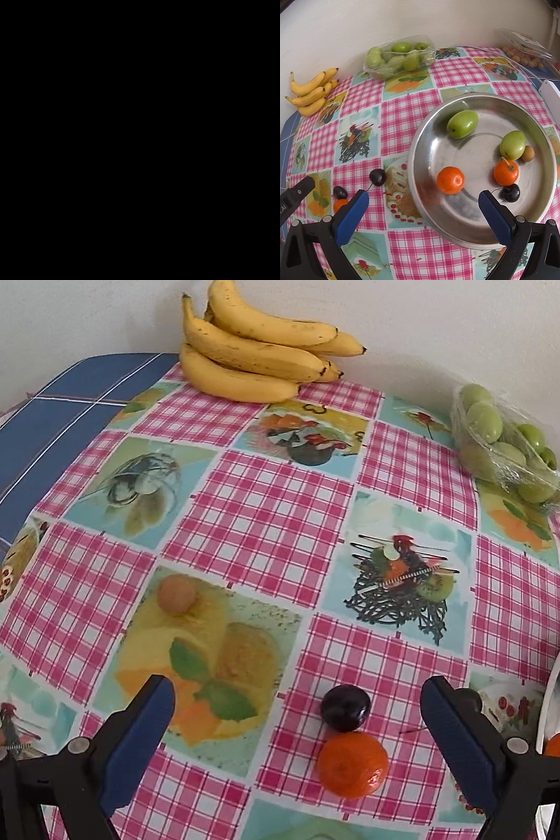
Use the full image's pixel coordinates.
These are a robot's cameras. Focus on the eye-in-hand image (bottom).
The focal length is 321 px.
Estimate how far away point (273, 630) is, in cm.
21.3
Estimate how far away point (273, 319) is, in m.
0.257
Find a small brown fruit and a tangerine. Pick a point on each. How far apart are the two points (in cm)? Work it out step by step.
Small brown fruit: pixel (175, 596), depth ≈ 19.8 cm
Tangerine: pixel (352, 764), depth ≈ 15.0 cm
Difference in the image plane ≈ 13.9 cm
Depth difference = 19.8 − 15.0 = 4.8 cm
Total distance = √(difference in the image plane² + depth difference²) = √(13.9² + 4.8²) = 14.7 cm
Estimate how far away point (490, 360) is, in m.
0.270
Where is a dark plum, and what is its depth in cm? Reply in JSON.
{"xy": [345, 707], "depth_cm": 17.3}
